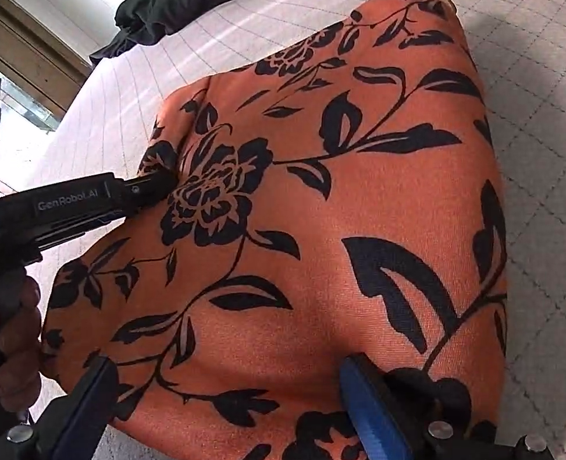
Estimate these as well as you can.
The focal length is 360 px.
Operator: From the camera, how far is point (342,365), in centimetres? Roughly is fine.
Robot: Estimated at 11 cm.
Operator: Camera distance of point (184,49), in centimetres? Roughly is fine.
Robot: That's 50 cm.
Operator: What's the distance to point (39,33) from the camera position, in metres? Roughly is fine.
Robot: It's about 0.87 m away.
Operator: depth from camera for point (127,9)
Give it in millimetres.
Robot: The depth is 584 mm.
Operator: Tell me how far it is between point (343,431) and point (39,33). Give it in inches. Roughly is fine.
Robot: About 53 in, straight-line.
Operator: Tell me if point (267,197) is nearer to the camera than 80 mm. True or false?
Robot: false
